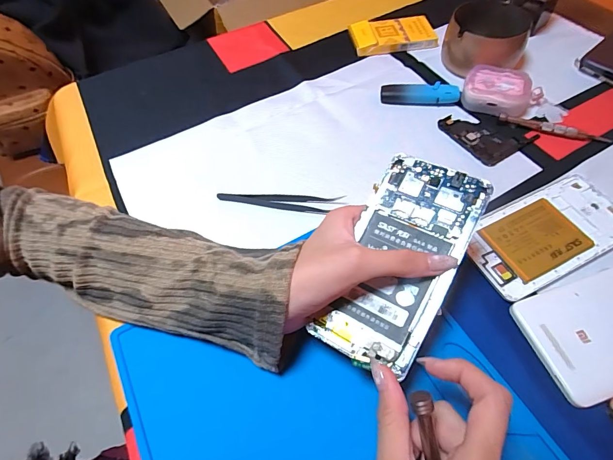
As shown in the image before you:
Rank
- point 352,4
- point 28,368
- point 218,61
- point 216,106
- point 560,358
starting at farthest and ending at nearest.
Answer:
point 28,368, point 352,4, point 218,61, point 216,106, point 560,358

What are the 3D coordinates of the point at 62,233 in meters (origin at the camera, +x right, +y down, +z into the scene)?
(-0.181, 0.003, 0.276)

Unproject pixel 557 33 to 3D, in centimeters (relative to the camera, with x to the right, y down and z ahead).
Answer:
(31.9, -25.0, 47.4)

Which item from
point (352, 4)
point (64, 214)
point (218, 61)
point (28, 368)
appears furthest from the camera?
point (28, 368)

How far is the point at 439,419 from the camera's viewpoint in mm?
202

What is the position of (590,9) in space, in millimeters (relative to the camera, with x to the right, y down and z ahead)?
(364, -282, 478)

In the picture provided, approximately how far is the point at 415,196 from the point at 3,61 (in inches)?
31.87

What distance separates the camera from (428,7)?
0.542 m

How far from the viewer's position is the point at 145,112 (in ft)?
1.415

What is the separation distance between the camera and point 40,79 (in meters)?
0.735

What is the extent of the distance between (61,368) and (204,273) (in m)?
1.078

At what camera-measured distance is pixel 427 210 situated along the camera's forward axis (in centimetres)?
24.8

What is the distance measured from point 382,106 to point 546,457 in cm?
34.0

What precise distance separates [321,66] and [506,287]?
0.328 metres

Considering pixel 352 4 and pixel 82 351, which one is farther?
pixel 82 351

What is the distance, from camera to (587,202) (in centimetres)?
32.9

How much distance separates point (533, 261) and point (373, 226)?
5.59 inches

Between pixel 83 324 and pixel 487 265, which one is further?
pixel 83 324

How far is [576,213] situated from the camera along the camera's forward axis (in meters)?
0.322

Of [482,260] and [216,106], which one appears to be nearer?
[482,260]

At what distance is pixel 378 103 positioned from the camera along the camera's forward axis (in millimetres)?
415

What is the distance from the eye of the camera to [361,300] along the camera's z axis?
0.801 feet

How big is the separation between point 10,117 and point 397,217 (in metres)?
0.844
